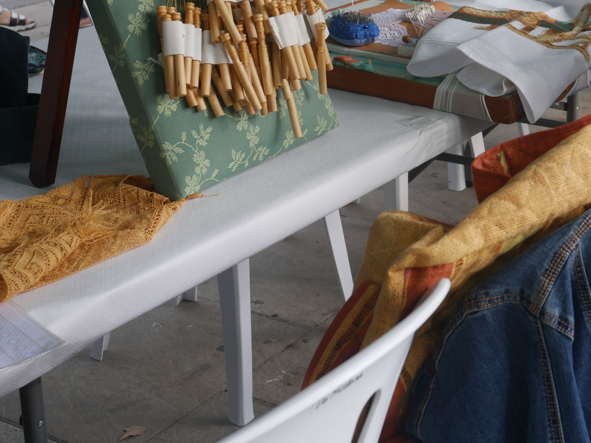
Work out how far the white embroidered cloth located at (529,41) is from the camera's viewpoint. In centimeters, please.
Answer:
208.3 cm.
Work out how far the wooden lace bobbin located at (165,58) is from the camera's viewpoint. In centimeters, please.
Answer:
164.3 cm.
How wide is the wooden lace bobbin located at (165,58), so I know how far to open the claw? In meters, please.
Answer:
0.012 m.
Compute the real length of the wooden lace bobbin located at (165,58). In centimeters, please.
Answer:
12.0 cm.
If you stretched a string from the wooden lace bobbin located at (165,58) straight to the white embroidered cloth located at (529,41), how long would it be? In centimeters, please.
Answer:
65.7 cm.
